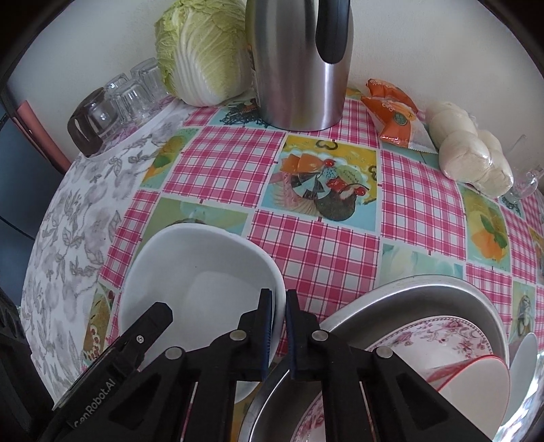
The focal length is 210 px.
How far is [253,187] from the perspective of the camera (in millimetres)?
211

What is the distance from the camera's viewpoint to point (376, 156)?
22.1 cm

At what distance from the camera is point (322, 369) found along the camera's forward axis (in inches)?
2.50

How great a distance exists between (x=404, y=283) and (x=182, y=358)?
125 mm

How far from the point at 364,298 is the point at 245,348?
0.241ft

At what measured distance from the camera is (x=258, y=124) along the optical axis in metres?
0.259

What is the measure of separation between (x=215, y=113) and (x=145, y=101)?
142mm

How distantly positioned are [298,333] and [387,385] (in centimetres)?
4.3

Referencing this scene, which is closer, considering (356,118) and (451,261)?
(451,261)

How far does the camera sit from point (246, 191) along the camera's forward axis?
210 mm

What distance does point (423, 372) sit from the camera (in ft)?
0.361

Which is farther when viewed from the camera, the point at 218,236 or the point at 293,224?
the point at 293,224

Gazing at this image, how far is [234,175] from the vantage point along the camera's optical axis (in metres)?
0.219

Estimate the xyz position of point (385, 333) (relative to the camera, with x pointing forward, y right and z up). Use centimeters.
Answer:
(10.4, 6.5, -5.6)

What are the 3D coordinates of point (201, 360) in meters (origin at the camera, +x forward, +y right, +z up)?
(0.066, -0.028, -0.046)

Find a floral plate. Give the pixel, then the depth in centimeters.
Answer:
[442,334], 10.5 centimeters

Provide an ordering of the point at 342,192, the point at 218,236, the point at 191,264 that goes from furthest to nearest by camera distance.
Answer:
1. the point at 342,192
2. the point at 191,264
3. the point at 218,236

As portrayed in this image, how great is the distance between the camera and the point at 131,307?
0.384 feet

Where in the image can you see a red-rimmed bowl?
[475,377]
